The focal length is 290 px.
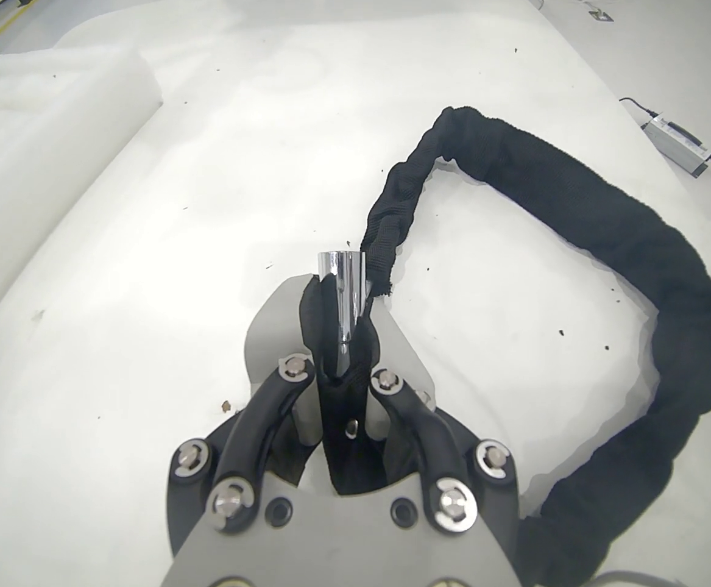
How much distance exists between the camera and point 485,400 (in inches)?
5.02

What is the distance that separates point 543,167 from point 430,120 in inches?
3.85

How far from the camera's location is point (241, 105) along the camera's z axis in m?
0.239

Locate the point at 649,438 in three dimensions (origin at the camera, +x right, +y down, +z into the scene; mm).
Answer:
(108, 53, 99)

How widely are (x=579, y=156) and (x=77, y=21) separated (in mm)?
651

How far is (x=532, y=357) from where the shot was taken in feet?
0.446

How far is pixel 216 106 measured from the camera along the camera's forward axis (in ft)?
0.788

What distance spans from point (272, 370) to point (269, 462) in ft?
0.095

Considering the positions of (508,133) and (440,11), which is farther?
(440,11)

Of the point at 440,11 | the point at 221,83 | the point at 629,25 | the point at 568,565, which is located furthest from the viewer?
the point at 629,25

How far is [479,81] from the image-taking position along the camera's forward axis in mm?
244

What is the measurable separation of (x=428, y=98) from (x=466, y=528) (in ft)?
0.895

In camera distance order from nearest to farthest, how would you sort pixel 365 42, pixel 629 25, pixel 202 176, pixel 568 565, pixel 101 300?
pixel 568 565 → pixel 101 300 → pixel 202 176 → pixel 365 42 → pixel 629 25

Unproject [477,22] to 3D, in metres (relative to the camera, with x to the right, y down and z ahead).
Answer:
(0.126, -0.279, 0.296)

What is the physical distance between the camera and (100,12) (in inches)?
14.65

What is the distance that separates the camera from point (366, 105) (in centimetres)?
23.2

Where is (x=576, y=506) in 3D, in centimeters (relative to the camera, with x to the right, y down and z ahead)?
(7.4, 7.0, 9.0)

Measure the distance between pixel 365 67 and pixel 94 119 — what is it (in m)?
0.220

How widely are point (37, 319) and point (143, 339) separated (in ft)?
0.249

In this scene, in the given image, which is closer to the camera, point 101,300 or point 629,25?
point 101,300

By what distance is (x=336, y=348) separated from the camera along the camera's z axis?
0.111 metres

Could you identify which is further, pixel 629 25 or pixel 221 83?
pixel 629 25

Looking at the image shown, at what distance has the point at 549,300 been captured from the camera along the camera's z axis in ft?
0.491
